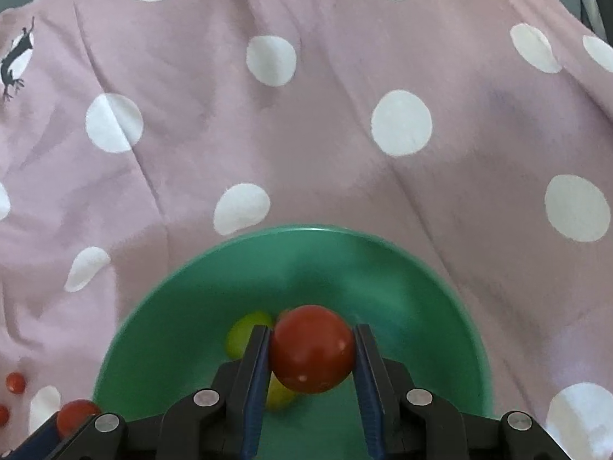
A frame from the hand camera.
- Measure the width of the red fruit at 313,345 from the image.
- About 2.8 centimeters.
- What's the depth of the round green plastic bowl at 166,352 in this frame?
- About 20.4 centimeters.
